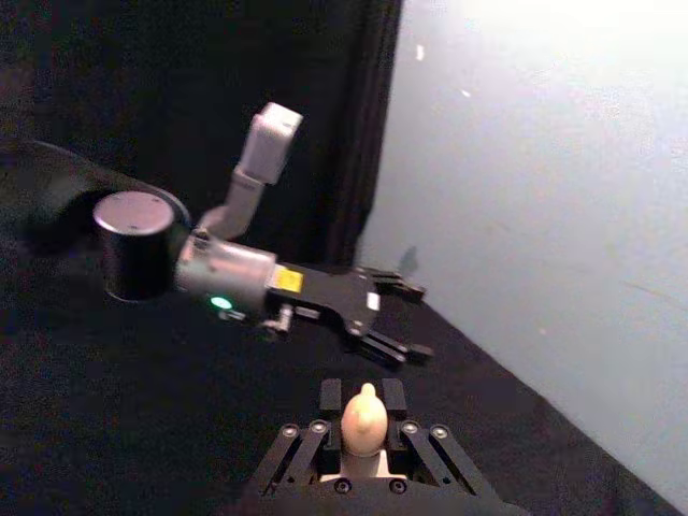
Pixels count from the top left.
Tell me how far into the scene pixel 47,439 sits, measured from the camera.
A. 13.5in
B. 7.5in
A.
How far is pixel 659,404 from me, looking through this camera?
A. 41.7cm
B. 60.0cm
A.
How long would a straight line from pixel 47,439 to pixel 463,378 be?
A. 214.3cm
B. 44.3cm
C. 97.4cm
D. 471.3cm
B.
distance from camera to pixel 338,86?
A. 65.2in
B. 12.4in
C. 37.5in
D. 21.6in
C.
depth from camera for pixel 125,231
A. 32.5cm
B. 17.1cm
A.
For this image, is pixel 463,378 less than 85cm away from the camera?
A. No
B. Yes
B.
